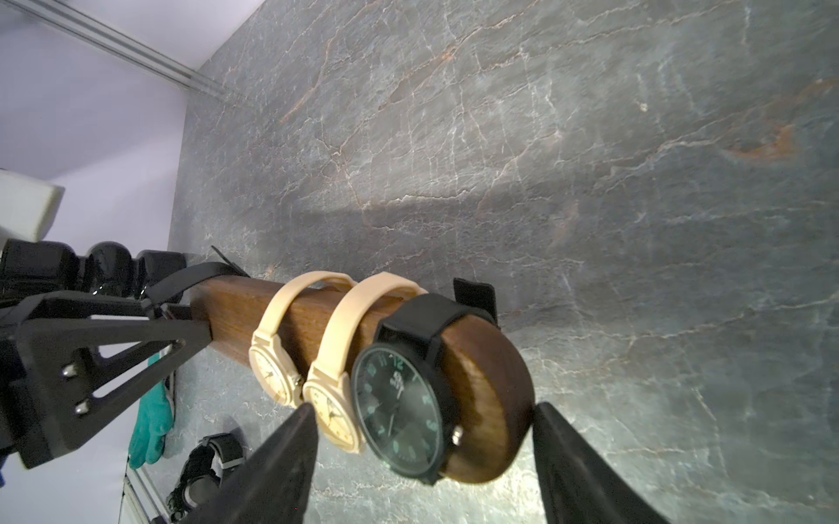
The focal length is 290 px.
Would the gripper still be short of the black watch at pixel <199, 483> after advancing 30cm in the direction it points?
no
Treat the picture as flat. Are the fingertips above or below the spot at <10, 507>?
above
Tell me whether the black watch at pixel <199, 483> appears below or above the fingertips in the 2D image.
below
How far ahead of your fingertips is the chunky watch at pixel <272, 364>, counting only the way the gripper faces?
approximately 4cm
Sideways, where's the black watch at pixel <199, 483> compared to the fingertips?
25cm left
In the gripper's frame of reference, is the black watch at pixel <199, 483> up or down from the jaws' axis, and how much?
27cm down
